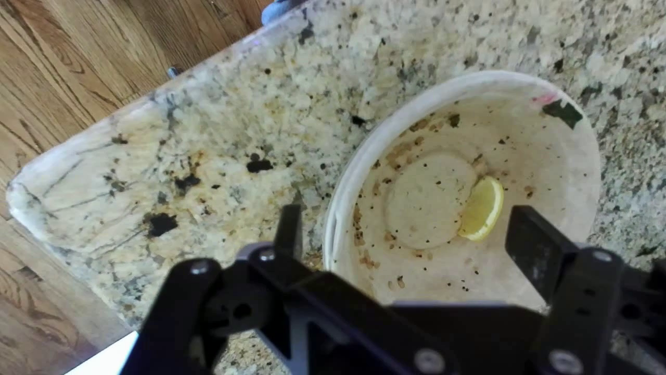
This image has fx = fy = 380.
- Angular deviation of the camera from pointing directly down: 26 degrees
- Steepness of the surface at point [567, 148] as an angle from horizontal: 61 degrees
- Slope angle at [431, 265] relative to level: 20 degrees
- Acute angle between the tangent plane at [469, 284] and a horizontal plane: 49 degrees
